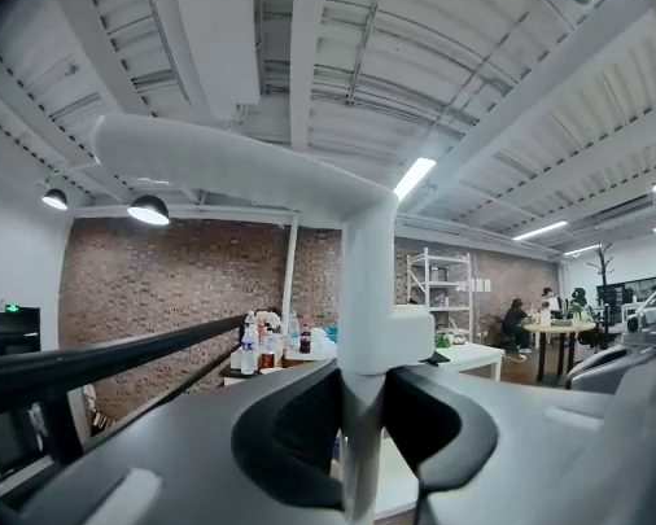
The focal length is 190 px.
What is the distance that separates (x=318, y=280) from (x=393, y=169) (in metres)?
2.13

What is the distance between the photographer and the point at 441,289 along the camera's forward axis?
11.522 ft

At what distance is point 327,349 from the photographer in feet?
3.60

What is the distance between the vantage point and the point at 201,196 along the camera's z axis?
10.711ft

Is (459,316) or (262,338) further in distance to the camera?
(459,316)

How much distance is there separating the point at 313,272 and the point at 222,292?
5.058ft

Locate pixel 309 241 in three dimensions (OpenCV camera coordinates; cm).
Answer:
(-33.1, -36.3, 344.0)

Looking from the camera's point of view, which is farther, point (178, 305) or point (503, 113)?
point (178, 305)

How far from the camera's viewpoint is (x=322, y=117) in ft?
6.17

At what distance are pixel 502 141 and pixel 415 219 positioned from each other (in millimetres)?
2184

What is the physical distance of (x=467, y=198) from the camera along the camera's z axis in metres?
3.11

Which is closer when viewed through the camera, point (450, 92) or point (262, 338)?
point (262, 338)

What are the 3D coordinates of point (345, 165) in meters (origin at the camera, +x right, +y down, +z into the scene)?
(0.226, -1.406, 2.666)

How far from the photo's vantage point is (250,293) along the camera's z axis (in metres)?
3.15

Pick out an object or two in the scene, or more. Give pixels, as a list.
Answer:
- long-handled dustpan (364, 329)

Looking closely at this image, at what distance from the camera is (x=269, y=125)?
2.00 meters

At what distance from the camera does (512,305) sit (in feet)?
10.91

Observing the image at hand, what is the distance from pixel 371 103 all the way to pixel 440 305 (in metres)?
3.17
